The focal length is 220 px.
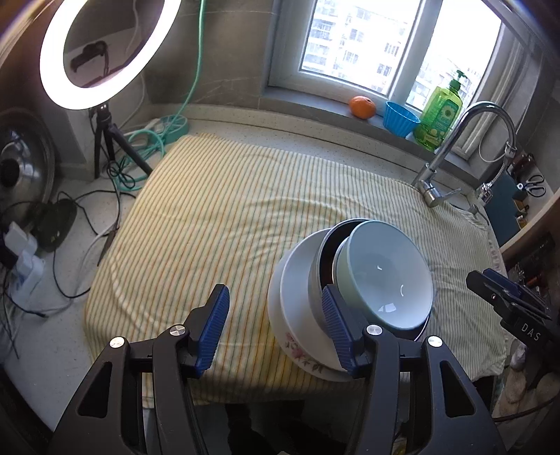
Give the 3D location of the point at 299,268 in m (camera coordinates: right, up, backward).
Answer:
(0.026, -0.040, -0.237)

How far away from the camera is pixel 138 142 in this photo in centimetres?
41.9

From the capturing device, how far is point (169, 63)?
393 mm

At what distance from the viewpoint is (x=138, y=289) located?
9.53 inches

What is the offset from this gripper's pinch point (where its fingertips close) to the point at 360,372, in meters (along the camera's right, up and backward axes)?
(0.032, -0.018, 0.067)

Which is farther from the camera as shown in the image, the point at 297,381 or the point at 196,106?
the point at 196,106

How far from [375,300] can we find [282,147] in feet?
1.407

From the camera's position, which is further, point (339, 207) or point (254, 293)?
point (339, 207)

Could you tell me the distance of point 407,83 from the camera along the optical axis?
1.462 feet

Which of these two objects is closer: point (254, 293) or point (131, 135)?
point (254, 293)

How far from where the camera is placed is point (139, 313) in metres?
0.227

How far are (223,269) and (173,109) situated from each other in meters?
0.525

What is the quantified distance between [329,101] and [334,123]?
9.0 cm

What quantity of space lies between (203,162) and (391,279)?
36.7cm

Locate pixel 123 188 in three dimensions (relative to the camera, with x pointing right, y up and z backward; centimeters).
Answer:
(-30.0, 8.7, -33.8)

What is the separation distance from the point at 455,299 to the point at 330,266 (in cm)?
33.9

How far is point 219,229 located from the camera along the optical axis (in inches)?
12.21

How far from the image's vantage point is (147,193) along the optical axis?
1.056ft

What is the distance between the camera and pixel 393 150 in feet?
1.714

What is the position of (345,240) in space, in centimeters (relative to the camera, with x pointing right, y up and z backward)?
(6.4, -0.8, -19.1)

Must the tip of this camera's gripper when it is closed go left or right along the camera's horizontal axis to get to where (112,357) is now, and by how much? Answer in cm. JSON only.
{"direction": "left", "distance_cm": 6.0}

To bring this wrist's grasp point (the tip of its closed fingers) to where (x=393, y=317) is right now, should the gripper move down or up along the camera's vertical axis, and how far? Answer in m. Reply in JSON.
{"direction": "down", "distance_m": 0.036}

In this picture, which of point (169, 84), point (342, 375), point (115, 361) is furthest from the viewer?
point (169, 84)

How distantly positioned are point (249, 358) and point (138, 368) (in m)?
0.189

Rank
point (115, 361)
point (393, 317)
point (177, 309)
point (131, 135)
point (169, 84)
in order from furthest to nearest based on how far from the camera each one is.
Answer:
point (169, 84) → point (131, 135) → point (177, 309) → point (393, 317) → point (115, 361)

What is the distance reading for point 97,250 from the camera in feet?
0.940

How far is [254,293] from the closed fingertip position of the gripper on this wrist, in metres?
0.145
